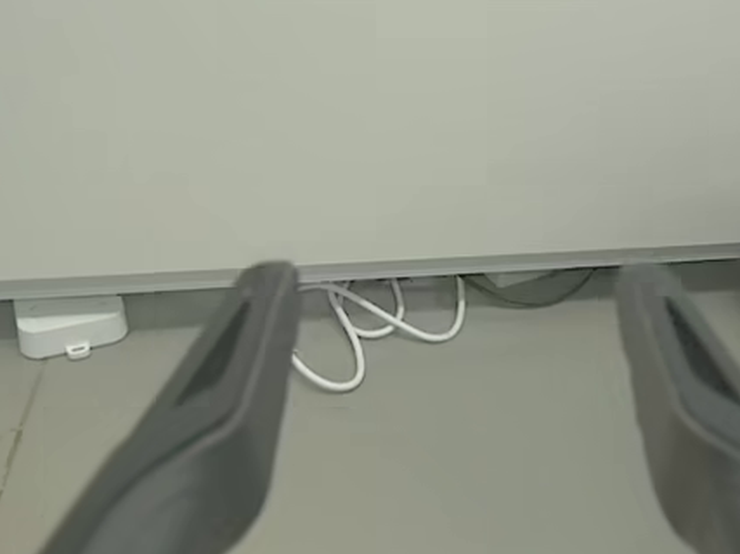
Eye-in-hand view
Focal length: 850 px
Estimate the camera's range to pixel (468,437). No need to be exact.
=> 743 millimetres
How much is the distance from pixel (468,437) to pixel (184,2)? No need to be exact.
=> 426 millimetres
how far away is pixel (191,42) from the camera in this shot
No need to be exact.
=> 671 millimetres
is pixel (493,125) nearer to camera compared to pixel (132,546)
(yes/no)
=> no
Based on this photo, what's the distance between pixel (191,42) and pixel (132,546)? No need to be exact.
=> 641 millimetres
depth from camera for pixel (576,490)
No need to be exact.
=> 696 millimetres
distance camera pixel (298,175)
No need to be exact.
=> 751 millimetres
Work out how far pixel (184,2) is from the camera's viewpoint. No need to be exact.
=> 652 millimetres
